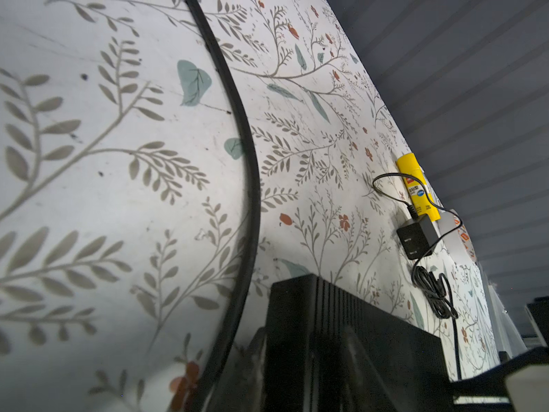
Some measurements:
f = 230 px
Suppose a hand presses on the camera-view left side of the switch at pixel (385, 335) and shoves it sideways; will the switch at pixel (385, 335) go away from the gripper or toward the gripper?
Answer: away from the gripper
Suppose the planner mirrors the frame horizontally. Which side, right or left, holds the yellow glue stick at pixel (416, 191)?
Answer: left
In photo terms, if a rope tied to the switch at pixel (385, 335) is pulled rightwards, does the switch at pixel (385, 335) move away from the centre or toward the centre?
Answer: away from the centre
